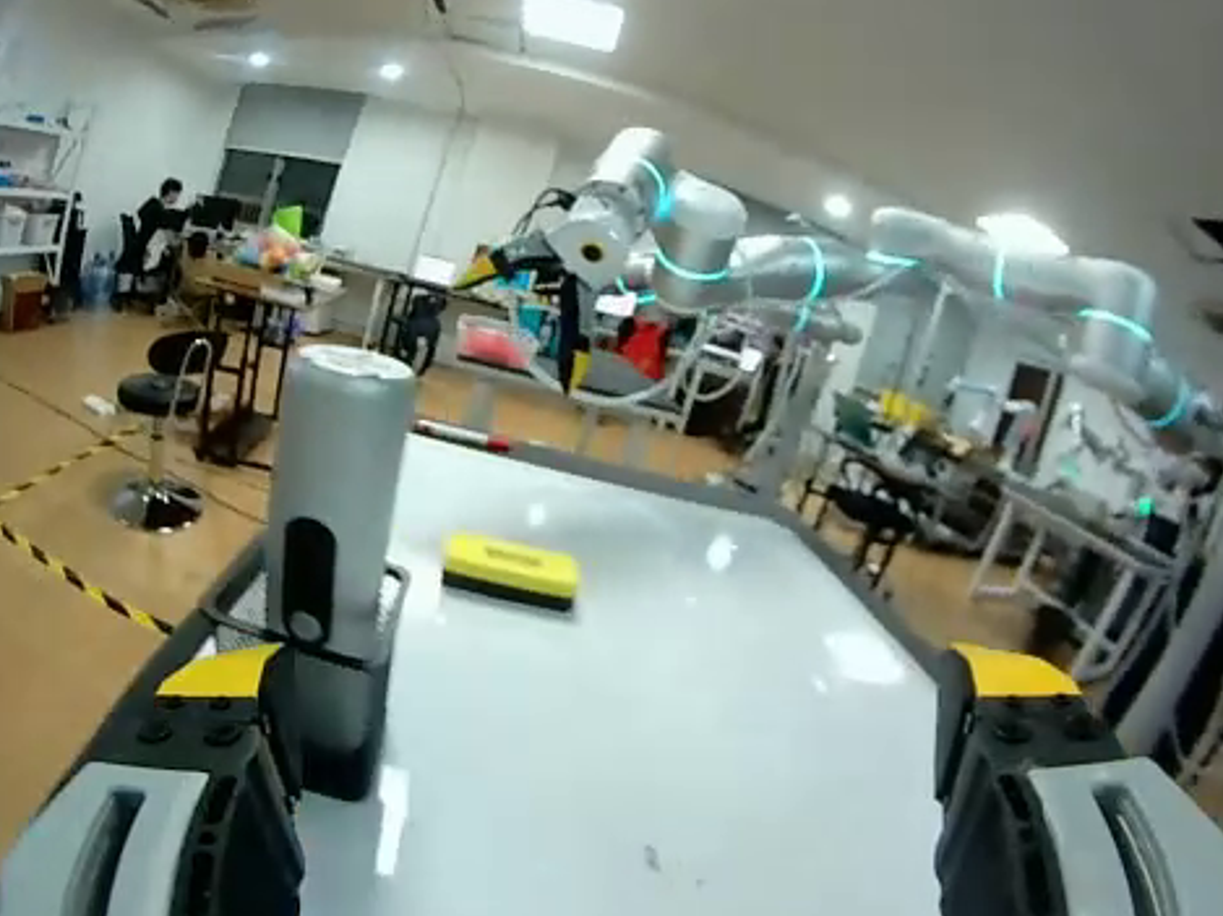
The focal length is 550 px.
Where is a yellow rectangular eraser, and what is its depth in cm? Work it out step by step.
Pixel: (494, 567)
Edge pixels: (444, 556), (577, 585)
Apparent span = √((577 - 444)² + (585 - 556)²) = 136 px
Actual span ≈ 10.4 cm
Distance = focal length × actual span / apparent span = 550 × 10.4 / 136 = 42.1 cm
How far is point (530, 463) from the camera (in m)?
0.754
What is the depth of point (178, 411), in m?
1.280
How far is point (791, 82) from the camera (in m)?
2.756
